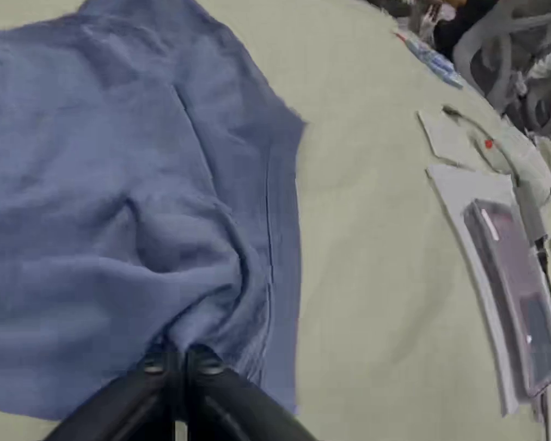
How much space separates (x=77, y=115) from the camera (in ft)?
0.587

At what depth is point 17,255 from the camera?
11.6 cm

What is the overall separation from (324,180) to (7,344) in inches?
8.34

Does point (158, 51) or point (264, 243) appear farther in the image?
point (158, 51)

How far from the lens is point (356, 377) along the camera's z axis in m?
0.143

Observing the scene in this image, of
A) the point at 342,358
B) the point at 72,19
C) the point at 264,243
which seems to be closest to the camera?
the point at 342,358

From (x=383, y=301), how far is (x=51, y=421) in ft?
0.588

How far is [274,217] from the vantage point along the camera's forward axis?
18.2cm

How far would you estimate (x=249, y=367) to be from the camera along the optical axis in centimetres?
12.9

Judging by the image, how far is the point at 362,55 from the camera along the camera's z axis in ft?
1.390

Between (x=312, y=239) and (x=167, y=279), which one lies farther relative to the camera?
(x=312, y=239)

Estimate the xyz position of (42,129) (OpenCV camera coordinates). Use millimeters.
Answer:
(-156, -65, 164)

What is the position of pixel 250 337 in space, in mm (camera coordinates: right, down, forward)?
(-9, 53, 135)

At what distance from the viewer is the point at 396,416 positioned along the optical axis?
5.33 inches

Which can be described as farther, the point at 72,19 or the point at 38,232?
the point at 72,19

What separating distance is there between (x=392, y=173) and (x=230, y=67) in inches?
6.58

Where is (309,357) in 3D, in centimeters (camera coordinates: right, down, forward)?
(2.0, 6.6, 14.3)

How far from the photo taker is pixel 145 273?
0.129 m

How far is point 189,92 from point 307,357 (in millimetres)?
200

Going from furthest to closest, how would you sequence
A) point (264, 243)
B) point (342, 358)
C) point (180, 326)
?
point (264, 243), point (342, 358), point (180, 326)

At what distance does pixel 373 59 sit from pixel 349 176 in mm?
307

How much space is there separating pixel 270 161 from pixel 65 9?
452 millimetres

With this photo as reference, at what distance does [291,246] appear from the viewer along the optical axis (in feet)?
0.573
